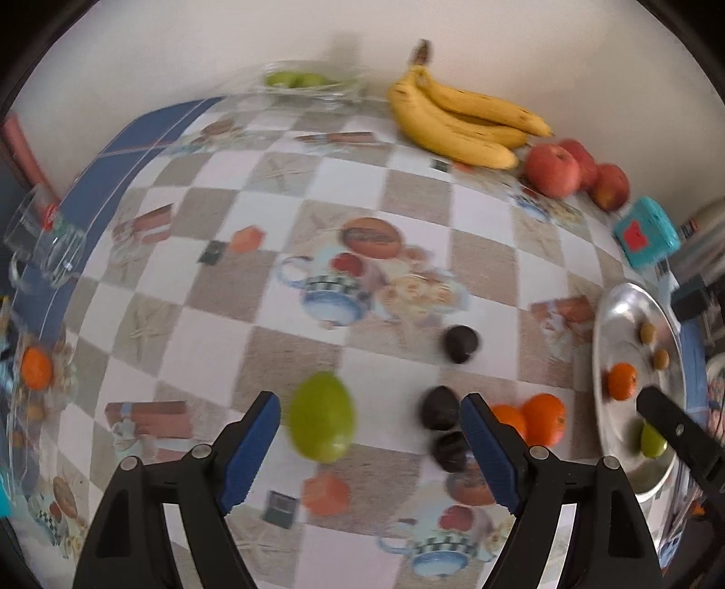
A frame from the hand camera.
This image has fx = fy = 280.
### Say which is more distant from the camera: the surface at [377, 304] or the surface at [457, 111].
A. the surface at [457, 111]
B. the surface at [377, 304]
A. the surface at [457, 111]

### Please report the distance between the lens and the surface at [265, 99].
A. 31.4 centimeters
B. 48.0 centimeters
A. 31.4 centimeters

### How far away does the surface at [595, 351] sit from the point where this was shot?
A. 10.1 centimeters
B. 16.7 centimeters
B. 16.7 centimeters

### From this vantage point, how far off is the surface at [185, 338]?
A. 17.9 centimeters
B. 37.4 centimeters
A. 17.9 centimeters

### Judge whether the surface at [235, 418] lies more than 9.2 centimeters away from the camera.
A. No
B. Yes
B. Yes

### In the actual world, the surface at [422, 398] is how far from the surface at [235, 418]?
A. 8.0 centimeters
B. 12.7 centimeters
B. 12.7 centimeters

